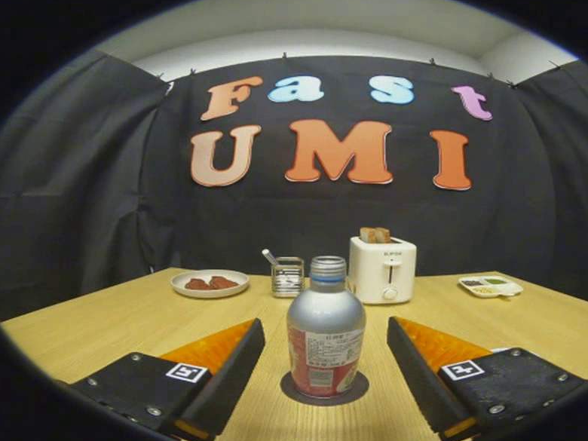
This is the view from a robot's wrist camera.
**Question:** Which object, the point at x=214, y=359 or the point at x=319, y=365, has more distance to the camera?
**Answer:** the point at x=319, y=365

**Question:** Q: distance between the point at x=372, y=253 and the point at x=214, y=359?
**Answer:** 42.0 centimetres

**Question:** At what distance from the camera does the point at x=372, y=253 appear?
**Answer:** 46.7 centimetres

